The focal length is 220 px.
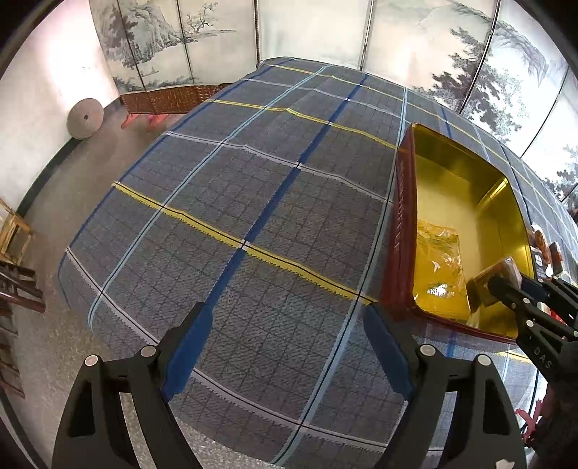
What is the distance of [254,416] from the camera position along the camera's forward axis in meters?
0.121

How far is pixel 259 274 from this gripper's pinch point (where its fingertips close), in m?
0.050

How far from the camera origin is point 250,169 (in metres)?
0.228

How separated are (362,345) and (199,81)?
1.523 meters

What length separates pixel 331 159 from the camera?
0.238 metres

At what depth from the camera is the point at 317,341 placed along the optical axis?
15.0 centimetres

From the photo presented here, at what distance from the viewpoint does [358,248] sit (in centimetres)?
18.7

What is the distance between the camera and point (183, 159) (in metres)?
0.238

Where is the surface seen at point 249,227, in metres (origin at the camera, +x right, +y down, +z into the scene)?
(-0.034, -0.015, 0.193)

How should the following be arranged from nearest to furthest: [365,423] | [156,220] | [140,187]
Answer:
[365,423] < [156,220] < [140,187]

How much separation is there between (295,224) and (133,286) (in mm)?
159

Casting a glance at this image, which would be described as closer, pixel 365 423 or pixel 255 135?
pixel 365 423

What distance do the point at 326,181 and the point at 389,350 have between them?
0.594 feet

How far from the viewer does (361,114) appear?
0.299 m

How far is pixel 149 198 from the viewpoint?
209 millimetres

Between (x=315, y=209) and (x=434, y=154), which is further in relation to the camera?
(x=434, y=154)

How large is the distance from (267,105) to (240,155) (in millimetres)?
133

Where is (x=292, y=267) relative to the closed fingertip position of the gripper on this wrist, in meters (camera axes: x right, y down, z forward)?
(0.004, -0.017, 0.046)

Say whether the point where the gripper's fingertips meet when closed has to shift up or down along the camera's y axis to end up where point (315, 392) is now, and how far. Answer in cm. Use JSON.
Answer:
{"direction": "down", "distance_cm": 7.0}

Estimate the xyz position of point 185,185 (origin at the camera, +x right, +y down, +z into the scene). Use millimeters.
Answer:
(-112, -65, 217)

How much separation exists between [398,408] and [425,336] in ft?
0.209

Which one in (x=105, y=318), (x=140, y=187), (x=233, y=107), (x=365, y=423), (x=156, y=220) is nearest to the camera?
(x=365, y=423)

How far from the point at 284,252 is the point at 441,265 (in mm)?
136

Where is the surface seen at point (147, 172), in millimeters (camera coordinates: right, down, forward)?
(-176, -91, 228)

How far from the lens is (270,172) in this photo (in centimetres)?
22.6

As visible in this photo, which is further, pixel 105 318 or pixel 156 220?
pixel 156 220

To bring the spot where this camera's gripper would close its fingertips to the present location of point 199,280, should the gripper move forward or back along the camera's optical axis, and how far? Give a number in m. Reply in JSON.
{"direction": "forward", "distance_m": 0.039}
